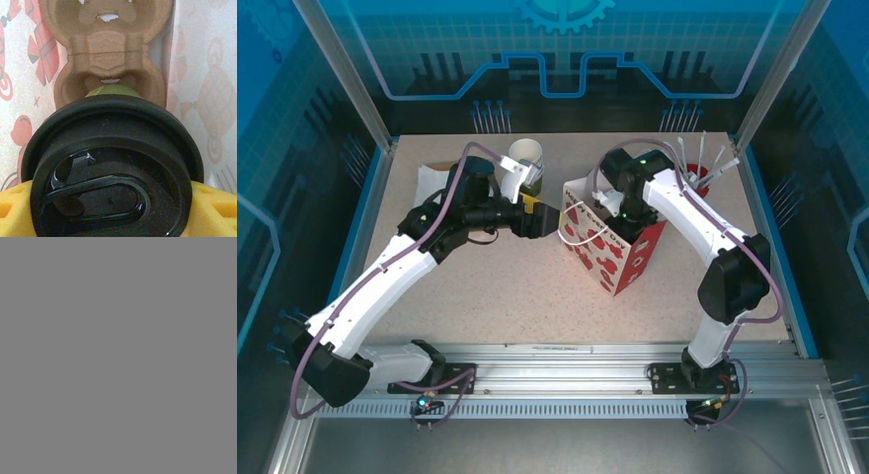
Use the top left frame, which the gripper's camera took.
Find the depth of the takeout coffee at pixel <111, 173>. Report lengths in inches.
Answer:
3.0 inches
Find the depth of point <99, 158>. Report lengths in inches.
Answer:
3.0 inches
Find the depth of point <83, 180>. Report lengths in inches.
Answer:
3.0 inches
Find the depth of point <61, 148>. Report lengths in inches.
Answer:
2.7 inches
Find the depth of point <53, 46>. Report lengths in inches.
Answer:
7.1 inches
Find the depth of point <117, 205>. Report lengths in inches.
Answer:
3.3 inches
